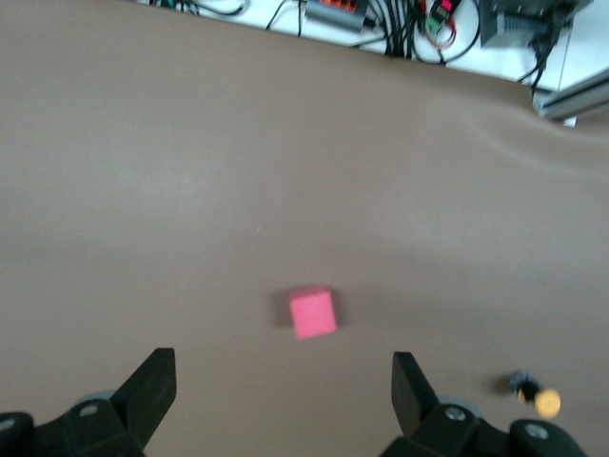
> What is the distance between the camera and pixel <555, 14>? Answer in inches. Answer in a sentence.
It's about 21 inches away.
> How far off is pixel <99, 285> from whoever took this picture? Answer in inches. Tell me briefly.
Roughly 23 inches.
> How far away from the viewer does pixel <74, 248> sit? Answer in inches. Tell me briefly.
About 23 inches.
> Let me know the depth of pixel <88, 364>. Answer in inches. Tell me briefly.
Roughly 23 inches.
